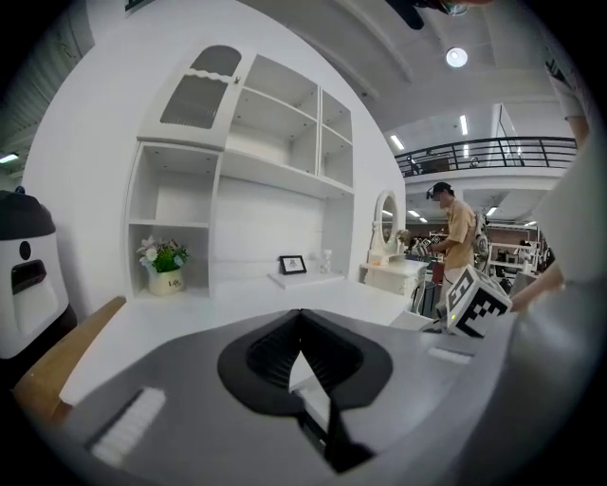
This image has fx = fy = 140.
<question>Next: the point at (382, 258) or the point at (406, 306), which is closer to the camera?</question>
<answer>the point at (406, 306)</answer>
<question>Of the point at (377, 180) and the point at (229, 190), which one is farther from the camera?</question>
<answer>the point at (377, 180)</answer>
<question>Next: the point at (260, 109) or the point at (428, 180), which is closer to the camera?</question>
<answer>the point at (260, 109)</answer>
